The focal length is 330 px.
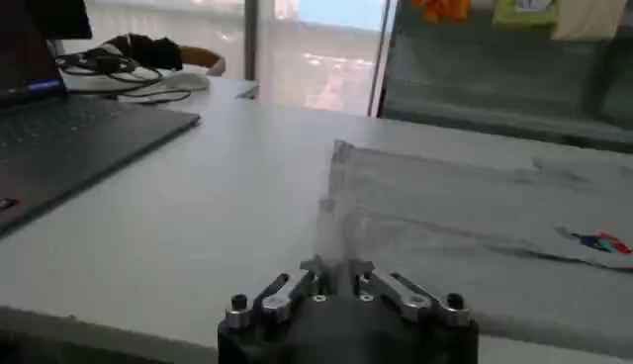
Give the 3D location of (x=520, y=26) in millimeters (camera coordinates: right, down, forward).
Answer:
(654, -515, 1041)

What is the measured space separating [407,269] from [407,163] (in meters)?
0.24

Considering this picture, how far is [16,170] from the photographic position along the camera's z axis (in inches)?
12.92

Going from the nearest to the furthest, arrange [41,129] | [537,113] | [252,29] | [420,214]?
[420,214], [41,129], [537,113], [252,29]

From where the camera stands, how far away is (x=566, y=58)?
54.88 inches

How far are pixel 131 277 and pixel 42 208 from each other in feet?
0.43

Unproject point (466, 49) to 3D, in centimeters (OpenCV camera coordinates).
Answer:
(65.8, -60.2, 143.3)

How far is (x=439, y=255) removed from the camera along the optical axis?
0.912ft

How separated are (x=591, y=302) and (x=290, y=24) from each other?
1758mm

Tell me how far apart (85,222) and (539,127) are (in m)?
1.35

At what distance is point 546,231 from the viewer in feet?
1.13

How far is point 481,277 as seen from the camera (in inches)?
10.20

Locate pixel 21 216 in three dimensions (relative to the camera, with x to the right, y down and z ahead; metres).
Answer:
(-0.249, 0.025, 0.272)

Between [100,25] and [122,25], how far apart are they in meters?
0.14

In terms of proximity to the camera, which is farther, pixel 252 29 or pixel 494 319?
pixel 252 29

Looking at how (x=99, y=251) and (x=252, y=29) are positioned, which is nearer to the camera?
(x=99, y=251)

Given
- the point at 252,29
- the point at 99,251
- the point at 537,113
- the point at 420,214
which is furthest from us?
the point at 252,29

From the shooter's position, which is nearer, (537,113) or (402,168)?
(402,168)

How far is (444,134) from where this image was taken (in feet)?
2.13

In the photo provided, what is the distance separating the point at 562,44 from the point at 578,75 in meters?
0.16

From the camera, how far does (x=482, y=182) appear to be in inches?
17.57

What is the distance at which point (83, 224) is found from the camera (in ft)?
0.93

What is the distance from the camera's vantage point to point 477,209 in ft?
1.22
